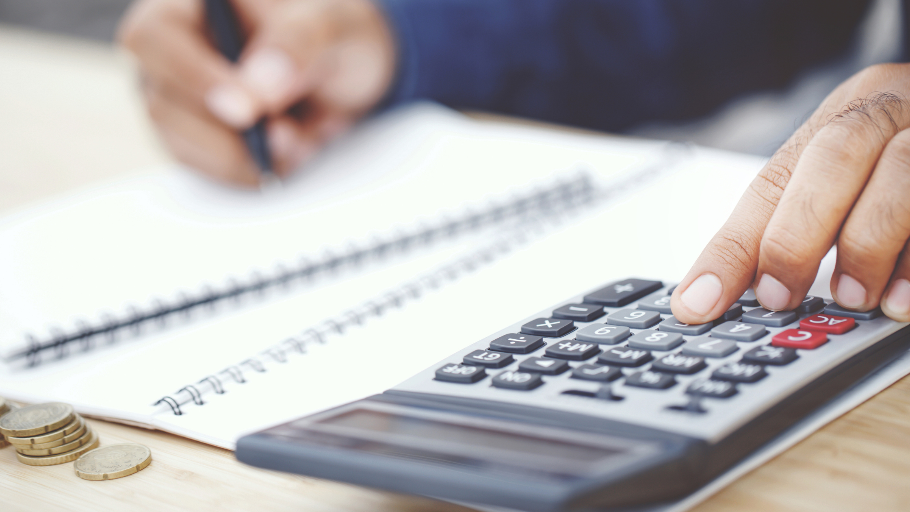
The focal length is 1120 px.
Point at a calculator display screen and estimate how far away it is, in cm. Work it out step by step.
Location: (477, 439)
Opposite edges: (321, 420), (622, 453)
Span in pixels = sqrt((622 - 321)**2 + (453 - 420)**2) = 303 px
Physical span ~ 7.6 cm
Depth = focal length * physical span / span in pixels = 1120 * 7.6 / 303 = 28.1 cm
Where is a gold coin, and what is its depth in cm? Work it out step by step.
Location: (60, 456)
Opposite edges: (19, 461), (97, 445)
Span in pixels = sqrt((97 - 19)**2 + (461 - 445)**2) = 80 px
Physical span ~ 2.4 cm
Depth = focal length * physical span / span in pixels = 1120 * 2.4 / 80 = 33.6 cm
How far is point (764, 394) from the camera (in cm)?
28.9
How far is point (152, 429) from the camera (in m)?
0.35
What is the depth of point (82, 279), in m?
0.49
